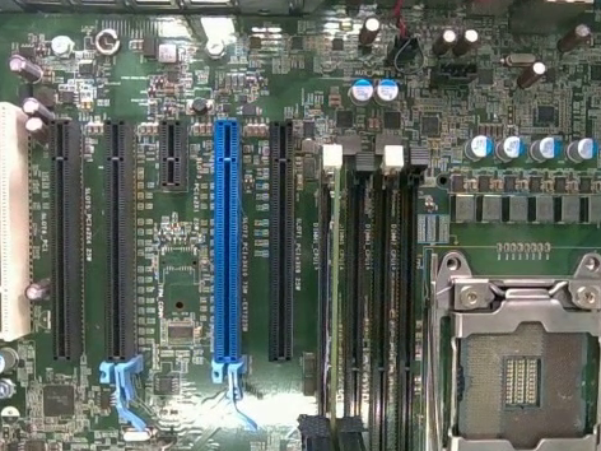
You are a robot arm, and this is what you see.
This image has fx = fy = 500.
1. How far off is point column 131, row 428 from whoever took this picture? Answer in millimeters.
195
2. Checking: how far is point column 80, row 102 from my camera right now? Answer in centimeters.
19.5
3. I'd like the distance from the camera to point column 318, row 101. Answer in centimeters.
19.7
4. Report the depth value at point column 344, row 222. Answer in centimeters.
19.5
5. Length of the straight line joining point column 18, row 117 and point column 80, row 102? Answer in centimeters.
2.3
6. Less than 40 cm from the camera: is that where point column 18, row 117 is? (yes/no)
Yes
